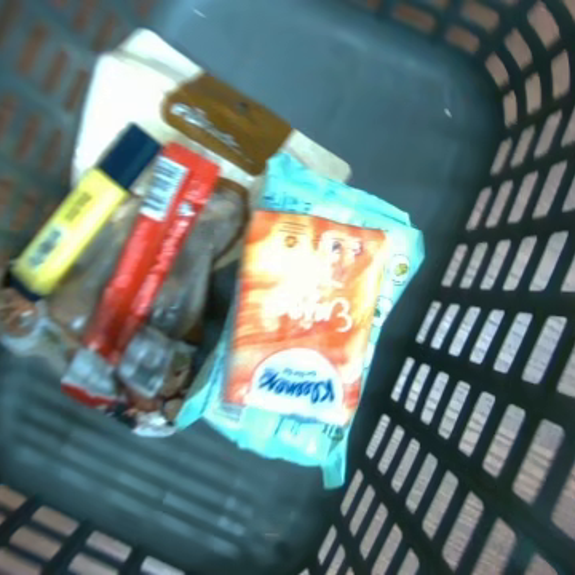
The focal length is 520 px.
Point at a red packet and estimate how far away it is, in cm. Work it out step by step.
Location: (186, 178)
Endpoints: (97, 351), (195, 153)
Span in the image = √((195 - 97)² + (351 - 153)²) = 221 px
True span ≈ 12.3 cm
Depth = focal length · true span / span in the image = 520 · 12.3 / 221 = 28.9 cm
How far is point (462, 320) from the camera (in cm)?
25.9
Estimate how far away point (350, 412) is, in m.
0.198
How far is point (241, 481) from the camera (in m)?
0.327
